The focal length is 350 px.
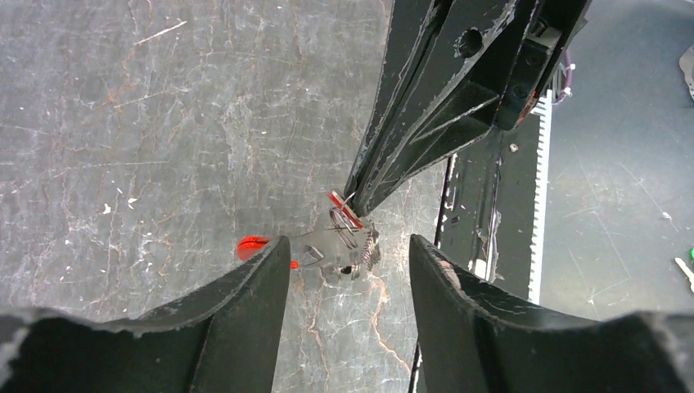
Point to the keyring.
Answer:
[344, 210]

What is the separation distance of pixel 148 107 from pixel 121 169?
0.080m

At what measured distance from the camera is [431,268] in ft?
0.350

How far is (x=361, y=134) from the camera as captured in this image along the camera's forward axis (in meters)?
0.434

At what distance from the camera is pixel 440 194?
42.5 cm

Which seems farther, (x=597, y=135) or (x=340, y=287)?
(x=597, y=135)

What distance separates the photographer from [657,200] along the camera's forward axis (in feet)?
1.520

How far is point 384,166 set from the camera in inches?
5.75

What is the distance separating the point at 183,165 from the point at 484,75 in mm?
342

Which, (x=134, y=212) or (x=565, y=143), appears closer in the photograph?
(x=134, y=212)

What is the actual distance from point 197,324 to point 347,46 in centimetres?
46.7

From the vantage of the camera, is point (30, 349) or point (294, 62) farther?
point (294, 62)

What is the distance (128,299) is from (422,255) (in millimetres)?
338

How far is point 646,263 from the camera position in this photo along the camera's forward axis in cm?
43.2

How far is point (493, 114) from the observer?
16.5cm

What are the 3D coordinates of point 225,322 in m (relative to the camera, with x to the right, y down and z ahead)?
(-0.026, 0.026, 0.073)

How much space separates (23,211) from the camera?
1.159ft

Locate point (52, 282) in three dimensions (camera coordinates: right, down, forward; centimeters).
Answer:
(-28.9, 8.2, 33.8)
